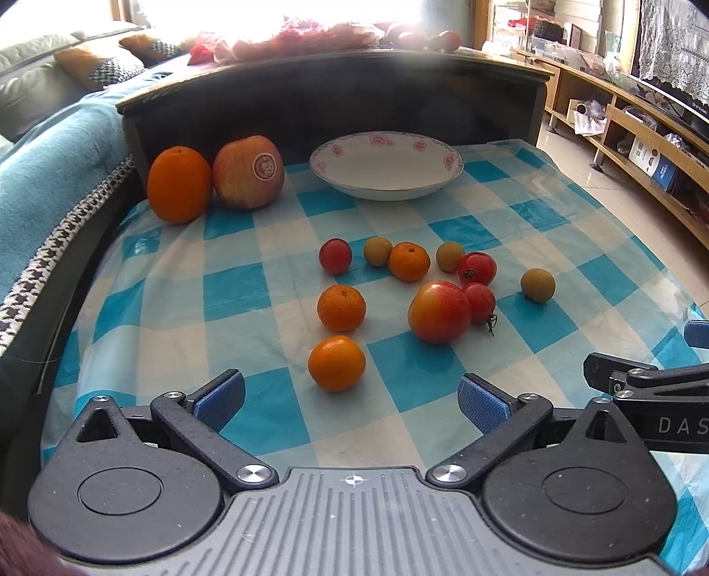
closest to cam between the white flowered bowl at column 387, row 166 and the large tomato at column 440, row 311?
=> the large tomato
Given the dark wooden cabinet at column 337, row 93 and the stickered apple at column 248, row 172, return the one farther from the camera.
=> the dark wooden cabinet
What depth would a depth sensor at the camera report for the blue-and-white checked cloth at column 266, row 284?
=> 26.9 cm
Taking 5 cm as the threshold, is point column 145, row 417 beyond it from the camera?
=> yep
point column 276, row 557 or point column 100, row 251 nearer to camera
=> point column 276, row 557
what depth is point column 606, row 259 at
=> 27.9 cm
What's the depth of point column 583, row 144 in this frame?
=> 122.9 cm
